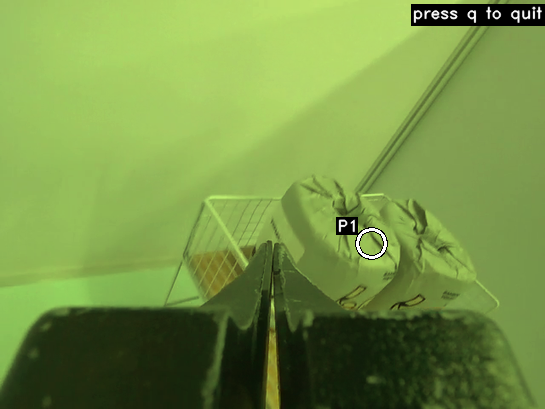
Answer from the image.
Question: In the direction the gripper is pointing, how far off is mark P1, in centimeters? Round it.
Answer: To be level with mark P1, the gripper must still advance 7 cm.

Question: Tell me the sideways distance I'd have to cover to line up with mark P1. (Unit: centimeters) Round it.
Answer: To be in line with mark P1, the fingertips should slide 8 cm to the right.

